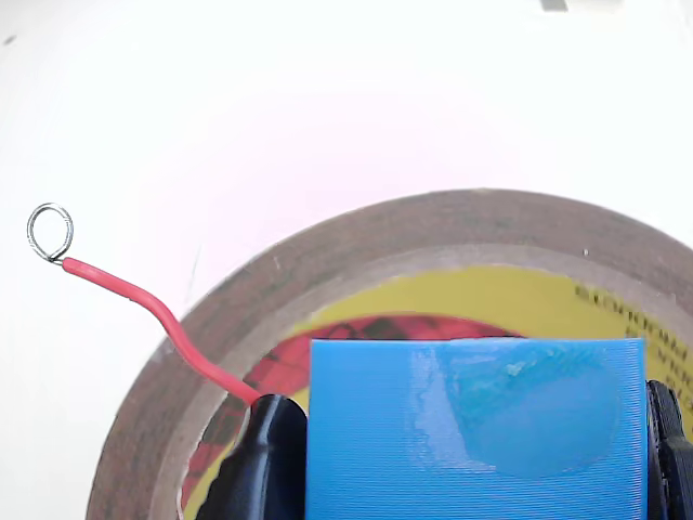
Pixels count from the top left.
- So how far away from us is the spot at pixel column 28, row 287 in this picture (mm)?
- 247 mm
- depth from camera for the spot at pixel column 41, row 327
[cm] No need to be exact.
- 24 cm
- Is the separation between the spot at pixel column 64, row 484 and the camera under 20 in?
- yes
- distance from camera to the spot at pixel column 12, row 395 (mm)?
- 229 mm
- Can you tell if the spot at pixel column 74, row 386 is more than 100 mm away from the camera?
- yes
